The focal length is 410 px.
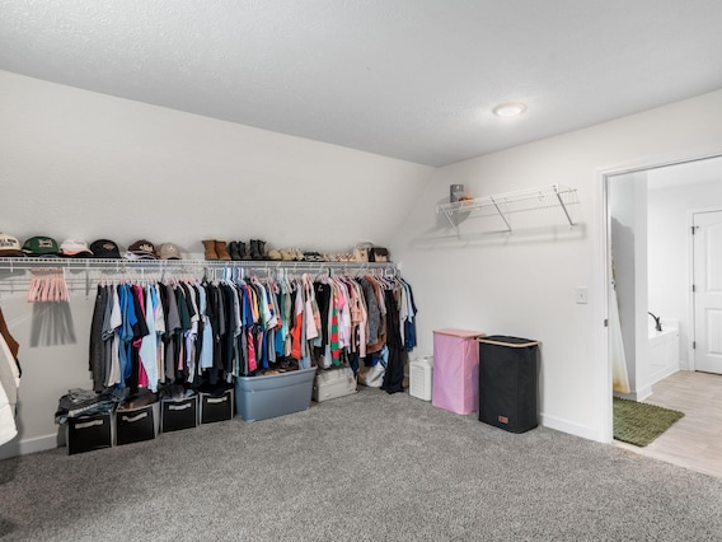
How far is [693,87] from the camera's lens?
8.20 feet

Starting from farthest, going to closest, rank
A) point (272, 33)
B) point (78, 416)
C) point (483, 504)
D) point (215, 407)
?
point (215, 407), point (78, 416), point (483, 504), point (272, 33)

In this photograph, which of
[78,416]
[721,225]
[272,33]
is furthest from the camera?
[721,225]

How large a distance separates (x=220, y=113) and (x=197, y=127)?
0.24 metres

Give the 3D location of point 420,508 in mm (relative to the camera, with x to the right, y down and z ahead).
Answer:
(331, 1325, 2264)

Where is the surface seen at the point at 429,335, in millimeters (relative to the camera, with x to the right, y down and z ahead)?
(775, 731, 4614)

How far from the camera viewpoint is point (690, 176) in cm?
488

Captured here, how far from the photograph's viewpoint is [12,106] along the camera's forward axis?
2.46 metres

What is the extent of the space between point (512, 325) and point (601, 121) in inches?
71.1

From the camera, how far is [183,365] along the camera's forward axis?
3.32 meters

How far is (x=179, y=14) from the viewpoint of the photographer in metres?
1.79

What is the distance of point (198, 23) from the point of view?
1850mm

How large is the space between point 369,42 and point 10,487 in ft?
10.9

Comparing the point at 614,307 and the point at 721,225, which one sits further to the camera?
the point at 721,225

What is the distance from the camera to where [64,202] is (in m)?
3.03

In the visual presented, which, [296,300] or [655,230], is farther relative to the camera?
[655,230]

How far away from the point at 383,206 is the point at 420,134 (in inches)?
53.4

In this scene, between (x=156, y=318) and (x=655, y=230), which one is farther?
(x=655, y=230)

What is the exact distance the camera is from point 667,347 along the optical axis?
199 inches

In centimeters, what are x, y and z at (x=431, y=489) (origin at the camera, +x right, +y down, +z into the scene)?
(43, 132, 246)

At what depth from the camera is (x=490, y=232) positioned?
12.8 feet

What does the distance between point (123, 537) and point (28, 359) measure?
1.79m

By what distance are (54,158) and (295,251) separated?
2.09m
